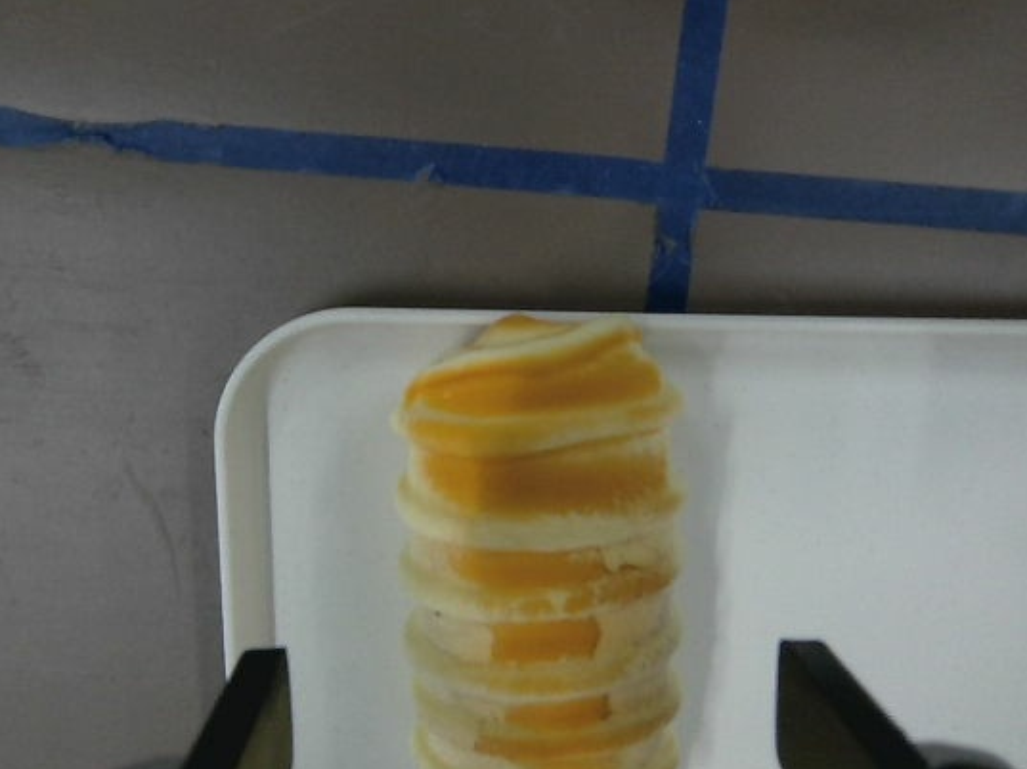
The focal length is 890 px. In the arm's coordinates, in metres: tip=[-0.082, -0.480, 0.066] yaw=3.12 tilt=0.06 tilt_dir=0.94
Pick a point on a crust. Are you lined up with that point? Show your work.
Crust: at (534, 735)
Going straight down, the gripper lands at: (523, 594)
Offset right in the picture: about 0.003 m
Offset up in the picture: about -0.035 m
Picture right, in the arm's axes = (cos(yaw), sin(yaw)) = (cos(3.12), sin(3.12)) = (-1.000, 0.022)
Picture up, in the arm's axes = (-sin(yaw), cos(yaw)) = (-0.022, -1.000)
Move = offset right * picture right + offset up * picture up = 0.003 * (-1.000, 0.022) + (-0.035) * (-0.022, -1.000) = (-0.002, 0.035) m
Target = tip + move = (-0.082, -0.480) + (-0.002, 0.035) = (-0.084, -0.445) m
Distance to move = sqrt((-0.002)^2 + 0.035^2) = 0.035 m
Lined up (within 0.02 m)? 0.035 >= 0.02, so no
